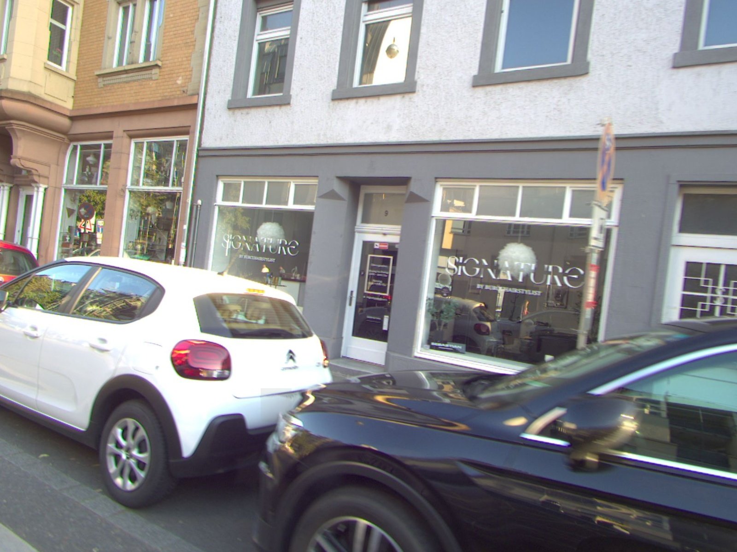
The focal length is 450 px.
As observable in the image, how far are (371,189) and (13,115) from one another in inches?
338

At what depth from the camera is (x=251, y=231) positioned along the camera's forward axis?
9885mm

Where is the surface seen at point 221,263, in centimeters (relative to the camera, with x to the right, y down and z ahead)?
(-294, -24, 907)

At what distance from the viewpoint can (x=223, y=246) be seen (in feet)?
28.7

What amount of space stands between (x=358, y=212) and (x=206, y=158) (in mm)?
3356

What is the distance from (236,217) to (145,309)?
6.75 m

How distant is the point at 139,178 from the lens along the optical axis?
9.97 meters

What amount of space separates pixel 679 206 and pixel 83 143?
12159 millimetres

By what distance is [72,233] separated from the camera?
11.4 m

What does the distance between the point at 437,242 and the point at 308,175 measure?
7.98ft

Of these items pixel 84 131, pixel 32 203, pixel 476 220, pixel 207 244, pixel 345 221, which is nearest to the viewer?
pixel 476 220

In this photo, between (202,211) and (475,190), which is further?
(202,211)

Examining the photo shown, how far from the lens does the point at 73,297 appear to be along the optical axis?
3.38 m

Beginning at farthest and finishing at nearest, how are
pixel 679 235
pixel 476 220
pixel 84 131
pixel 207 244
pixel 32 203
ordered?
pixel 32 203 → pixel 84 131 → pixel 207 244 → pixel 476 220 → pixel 679 235

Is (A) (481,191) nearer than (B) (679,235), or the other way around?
(B) (679,235)

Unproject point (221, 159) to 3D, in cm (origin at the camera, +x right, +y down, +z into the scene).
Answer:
(-278, -212, 863)

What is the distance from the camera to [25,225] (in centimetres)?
1208

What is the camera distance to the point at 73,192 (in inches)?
455

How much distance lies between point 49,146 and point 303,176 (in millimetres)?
7523

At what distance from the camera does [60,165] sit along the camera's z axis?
443 inches

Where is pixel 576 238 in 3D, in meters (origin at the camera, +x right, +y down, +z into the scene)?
(4.41, -0.76, 9.73)

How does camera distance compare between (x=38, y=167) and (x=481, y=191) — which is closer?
(x=481, y=191)

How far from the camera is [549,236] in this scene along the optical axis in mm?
9942
